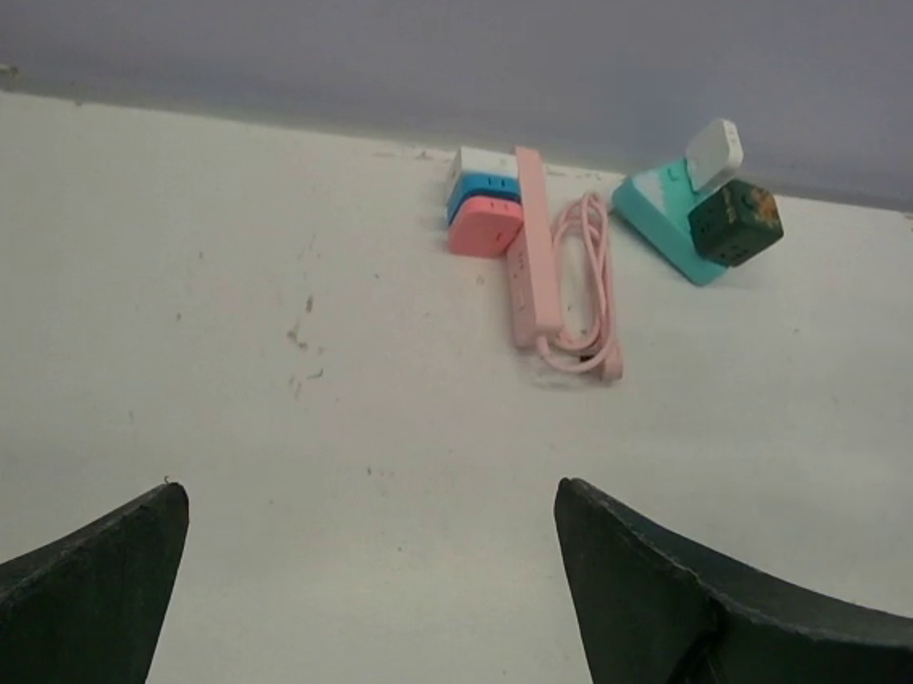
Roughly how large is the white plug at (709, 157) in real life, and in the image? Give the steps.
True span ≈ 5.5 cm
Endpoints: (687, 164), (741, 148)
Span in the image = √((741 − 687)² + (164 − 148)²) = 56 px
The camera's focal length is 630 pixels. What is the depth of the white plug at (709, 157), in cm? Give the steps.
Distance = focal length × true span ÷ span in the image = 630 × 5.5 ÷ 56 = 61.9 cm
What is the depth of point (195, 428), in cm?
47.4
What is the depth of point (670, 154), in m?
0.705
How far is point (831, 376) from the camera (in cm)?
63.5
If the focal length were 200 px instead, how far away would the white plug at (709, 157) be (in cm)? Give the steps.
Distance = focal length × true span ÷ span in the image = 200 × 5.5 ÷ 56 = 19.6 cm
